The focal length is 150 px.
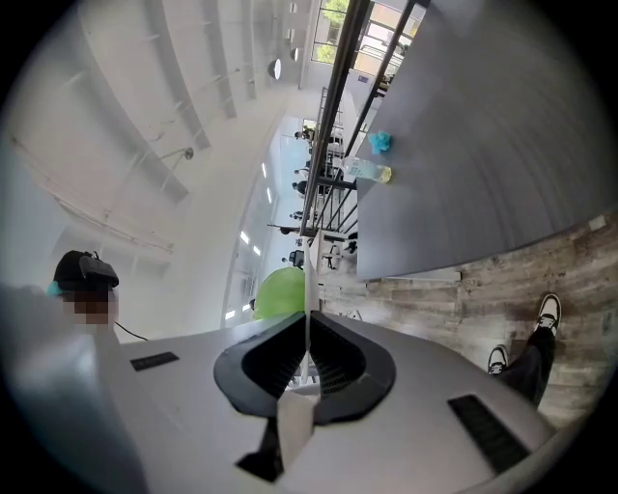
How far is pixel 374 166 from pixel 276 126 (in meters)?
4.299

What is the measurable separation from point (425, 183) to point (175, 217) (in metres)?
3.674

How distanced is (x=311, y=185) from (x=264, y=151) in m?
2.719

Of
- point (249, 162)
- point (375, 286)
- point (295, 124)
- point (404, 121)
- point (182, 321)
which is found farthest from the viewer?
point (295, 124)

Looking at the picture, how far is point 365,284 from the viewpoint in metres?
1.892

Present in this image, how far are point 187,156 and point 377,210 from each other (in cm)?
253.7

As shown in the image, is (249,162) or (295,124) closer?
(249,162)

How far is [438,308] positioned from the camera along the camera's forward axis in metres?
0.748

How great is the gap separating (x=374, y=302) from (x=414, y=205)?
1572 mm

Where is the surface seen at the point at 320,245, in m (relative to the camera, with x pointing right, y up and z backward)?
(0.160, -0.018, -2.072)

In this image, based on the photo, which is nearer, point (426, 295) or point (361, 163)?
point (361, 163)

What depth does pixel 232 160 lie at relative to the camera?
9.466 feet

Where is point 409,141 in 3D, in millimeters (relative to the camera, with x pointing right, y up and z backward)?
(327, 333, -358)

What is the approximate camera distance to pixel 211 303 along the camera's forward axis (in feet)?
7.917

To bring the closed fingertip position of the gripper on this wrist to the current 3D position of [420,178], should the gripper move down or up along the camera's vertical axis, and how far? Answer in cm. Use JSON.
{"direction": "up", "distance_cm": 23.4}

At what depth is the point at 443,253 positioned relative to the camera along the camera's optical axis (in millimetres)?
245

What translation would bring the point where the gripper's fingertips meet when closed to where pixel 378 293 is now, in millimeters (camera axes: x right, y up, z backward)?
(808, -522, -1446)

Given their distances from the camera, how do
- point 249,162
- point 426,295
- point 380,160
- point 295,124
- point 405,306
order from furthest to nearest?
point 295,124 → point 249,162 → point 405,306 → point 426,295 → point 380,160

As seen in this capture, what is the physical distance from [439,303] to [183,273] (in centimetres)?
366.0

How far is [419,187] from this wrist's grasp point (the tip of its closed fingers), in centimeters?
43.6

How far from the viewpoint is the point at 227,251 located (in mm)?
2625

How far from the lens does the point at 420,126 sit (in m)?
0.301

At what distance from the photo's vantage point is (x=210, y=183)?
2.678 metres

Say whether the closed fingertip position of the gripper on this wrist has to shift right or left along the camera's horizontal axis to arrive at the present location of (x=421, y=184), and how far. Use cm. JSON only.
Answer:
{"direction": "right", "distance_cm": 31.3}

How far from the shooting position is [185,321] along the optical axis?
218.3 cm

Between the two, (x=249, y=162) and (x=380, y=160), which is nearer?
(x=380, y=160)

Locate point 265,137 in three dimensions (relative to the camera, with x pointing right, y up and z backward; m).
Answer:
(-1.135, 2.774, -3.212)
